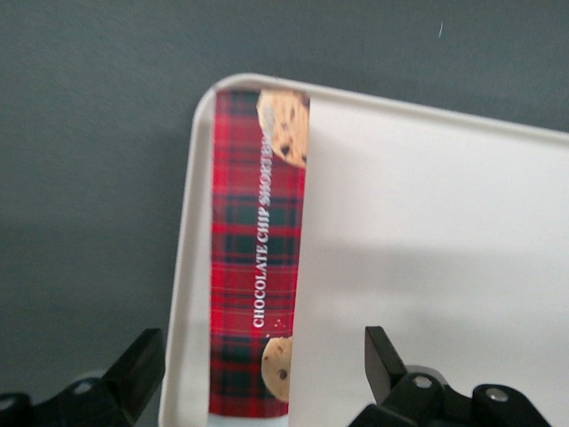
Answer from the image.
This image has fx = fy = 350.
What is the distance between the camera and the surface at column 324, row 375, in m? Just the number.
0.23

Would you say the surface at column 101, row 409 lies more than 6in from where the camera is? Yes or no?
No.

